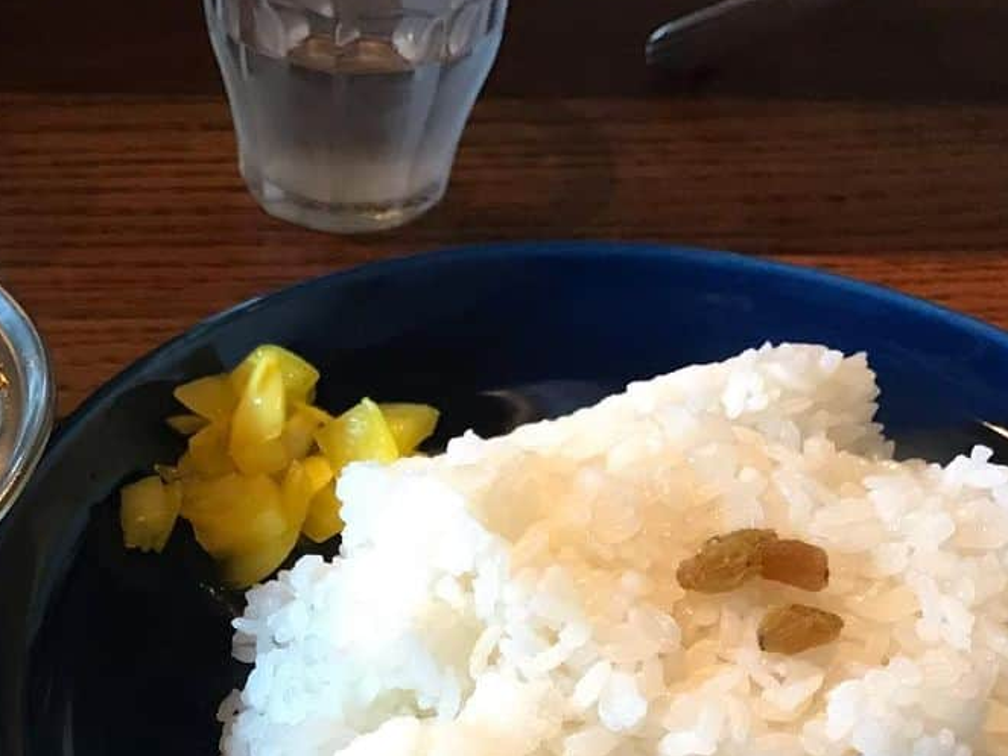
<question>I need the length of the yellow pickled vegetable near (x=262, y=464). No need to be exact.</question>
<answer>About 2 inches.</answer>
